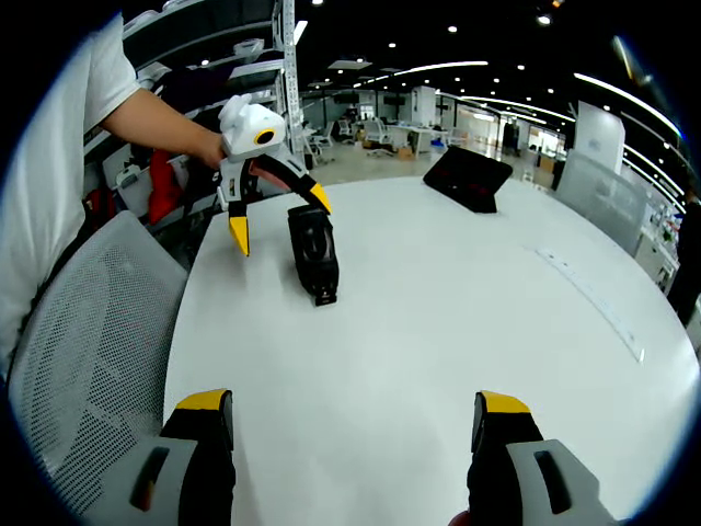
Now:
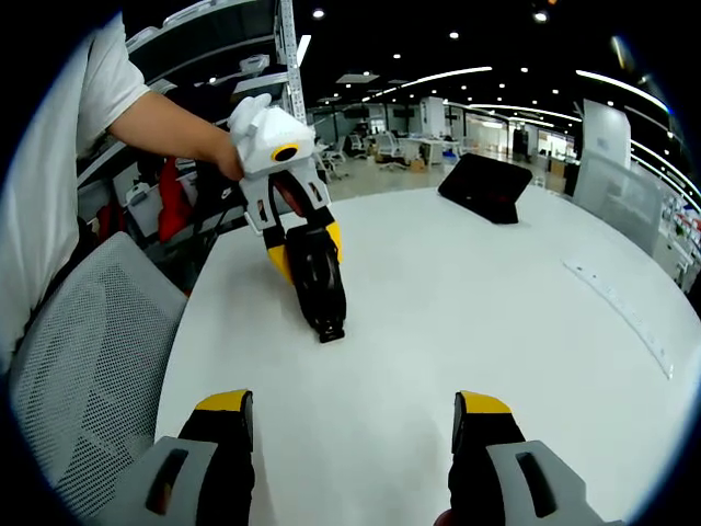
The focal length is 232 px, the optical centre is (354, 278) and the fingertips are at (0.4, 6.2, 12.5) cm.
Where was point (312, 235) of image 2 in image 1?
[314, 215]
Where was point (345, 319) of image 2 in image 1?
[338, 287]
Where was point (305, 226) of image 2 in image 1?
[307, 208]
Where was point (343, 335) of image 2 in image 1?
[336, 301]
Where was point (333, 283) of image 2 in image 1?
[329, 255]
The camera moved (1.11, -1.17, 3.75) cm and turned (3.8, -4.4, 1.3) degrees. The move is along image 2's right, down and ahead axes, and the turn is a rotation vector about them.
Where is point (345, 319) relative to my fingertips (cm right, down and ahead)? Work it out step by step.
Same point in image 1: (338, 287)
Lens distortion: small
Corrected for the turn = (338, 287) rotated by (-3.8, 4.4, -1.3) degrees = (356, 303)
Shift in y = 303 - 319 = -16 px
Pixels from centre = 303 - 278 = 25 px
Depth = (focal length * move down - pixels from centre * move ahead) / shift = (232 * (-1.17) - 25 * 3.75) / (-16) = (-271.44 - 93.75) / (-16) = -365.19 / (-16) = 22.8 cm
Right of the camera = (x - centre x) * depth / focal length = (345 - 354) * 22.8 / 232 = -0.9 cm
Down from the camera = (y - centre y) * depth / focal length = (319 - 278) * 22.8 / 232 = 4.0 cm
Offset = (right, down, depth) - fingertips = (-0.9, 4.0, 22.8) - (0.4, 6.2, 12.5) = (-1.3, -2.2, 10.3) cm
Between the fingers? no
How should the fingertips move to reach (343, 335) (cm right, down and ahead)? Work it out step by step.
Same point in image 1: (336, 301)
Lens distortion: too large to triangulate
Depth: about 21.2 cm
Right of the camera: about -1.0 cm
Down from the camera: about 5.4 cm
Offset = (right, down, depth) - fingertips = (-1.0, 5.4, 21.2) - (0.4, 6.2, 12.5) = (-1.4, -0.8, 8.7) cm
Between the fingers? no
